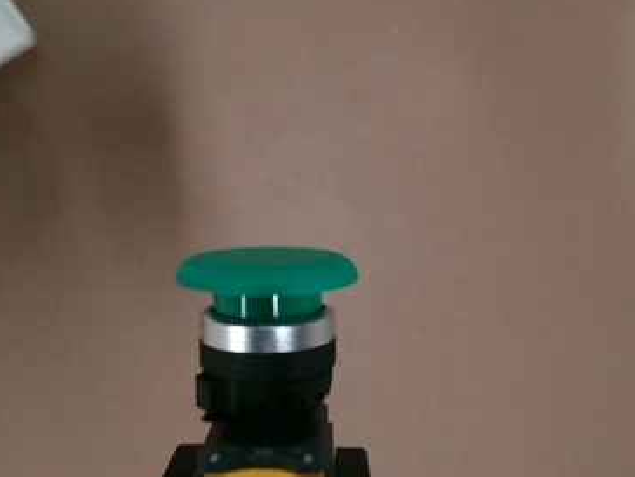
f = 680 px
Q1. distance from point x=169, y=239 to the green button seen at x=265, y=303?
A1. Roughly 24.9 centimetres.

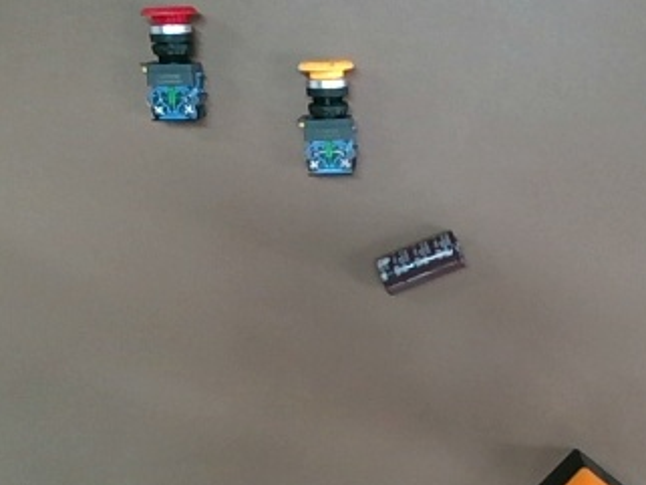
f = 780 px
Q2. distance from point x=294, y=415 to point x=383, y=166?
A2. Roughly 21.6 centimetres.

